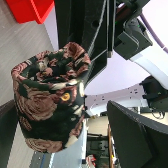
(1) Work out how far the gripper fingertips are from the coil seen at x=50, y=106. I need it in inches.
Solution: 1.9 inches
